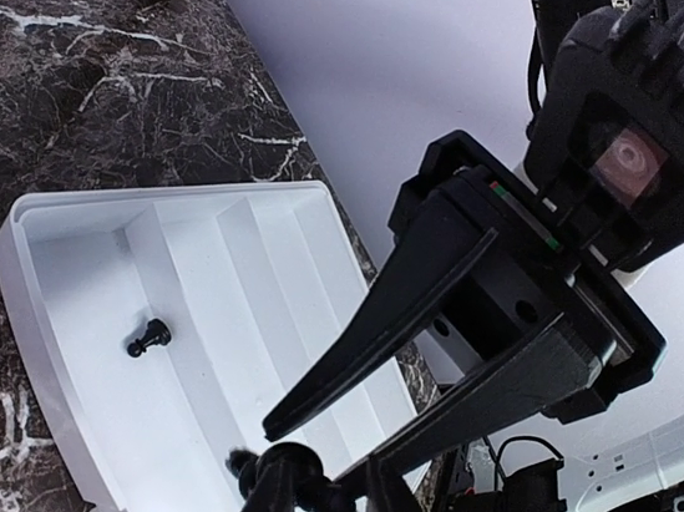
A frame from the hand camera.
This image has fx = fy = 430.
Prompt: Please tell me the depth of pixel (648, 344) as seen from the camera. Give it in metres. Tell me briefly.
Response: The distance from the camera to pixel (648, 344) is 0.103 metres.

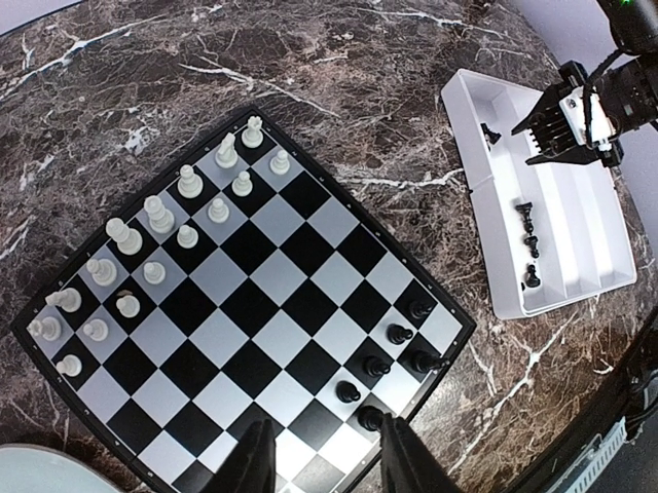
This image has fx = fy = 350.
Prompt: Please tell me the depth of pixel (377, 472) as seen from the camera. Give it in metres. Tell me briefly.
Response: The distance from the camera to pixel (377, 472) is 0.256 metres.

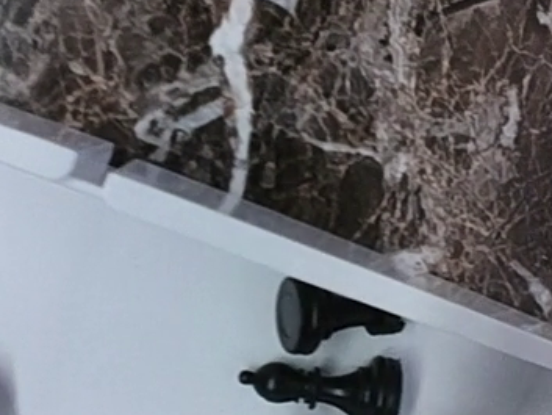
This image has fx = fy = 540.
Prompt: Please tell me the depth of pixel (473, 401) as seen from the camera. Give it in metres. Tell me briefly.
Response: The distance from the camera to pixel (473, 401) is 0.136 metres.

